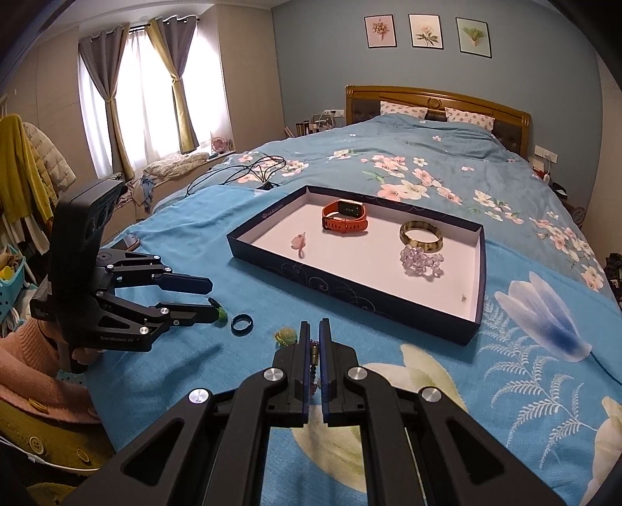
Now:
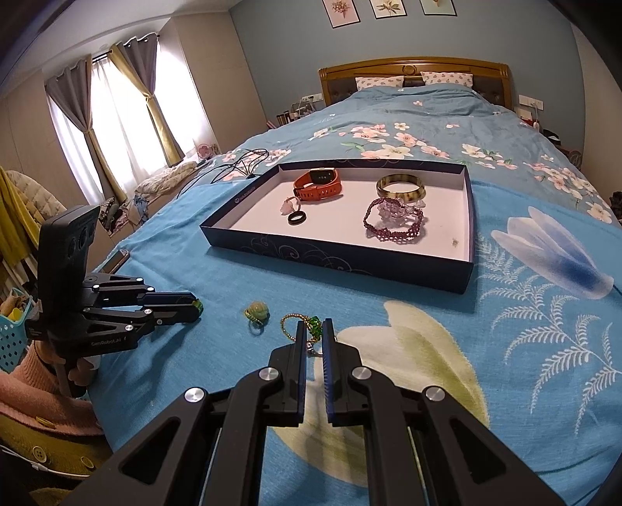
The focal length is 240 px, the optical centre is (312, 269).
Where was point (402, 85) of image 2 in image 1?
[425, 117]
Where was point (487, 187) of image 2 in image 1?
[497, 247]
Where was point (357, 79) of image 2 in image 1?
[381, 102]
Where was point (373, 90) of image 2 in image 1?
[396, 117]
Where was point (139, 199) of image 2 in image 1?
[146, 179]
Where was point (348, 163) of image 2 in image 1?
[375, 201]
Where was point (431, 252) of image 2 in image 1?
[445, 308]
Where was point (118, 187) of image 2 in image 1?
[128, 163]
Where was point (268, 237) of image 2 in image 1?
[302, 266]
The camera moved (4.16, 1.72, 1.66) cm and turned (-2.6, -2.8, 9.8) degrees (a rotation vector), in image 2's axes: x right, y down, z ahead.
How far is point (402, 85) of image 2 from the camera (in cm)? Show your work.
Same point in image 1: (425, 117)
Lens distortion: too large to triangulate
Depth by eye: about 144.8 cm
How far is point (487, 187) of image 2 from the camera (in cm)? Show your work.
Same point in image 1: (497, 247)
Lens distortion: too large to triangulate
Depth by eye: about 23.3 cm
